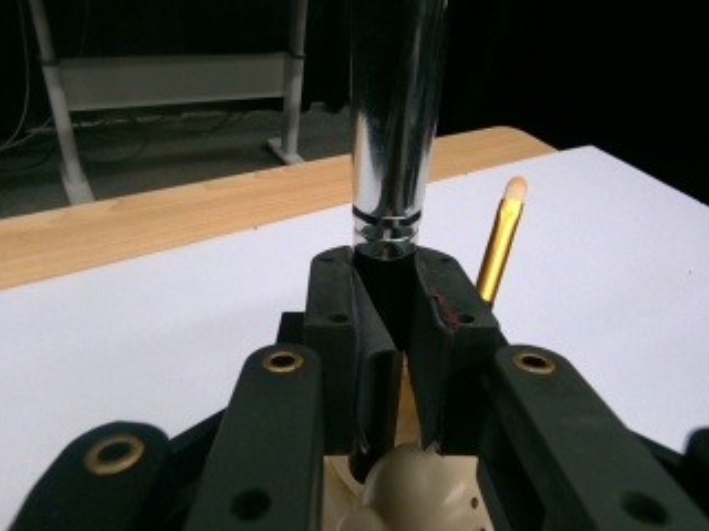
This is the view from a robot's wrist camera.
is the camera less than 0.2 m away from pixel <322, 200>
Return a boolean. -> False
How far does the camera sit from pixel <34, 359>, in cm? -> It's 21.3 cm away.
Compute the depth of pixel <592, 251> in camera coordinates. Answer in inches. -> I'd estimate 14.3 in.
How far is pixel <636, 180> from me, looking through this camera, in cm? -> About 47.6 cm from the camera.
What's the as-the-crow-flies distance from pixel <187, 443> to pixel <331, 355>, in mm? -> Looks like 25 mm.
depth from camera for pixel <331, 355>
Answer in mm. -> About 78 mm from the camera.
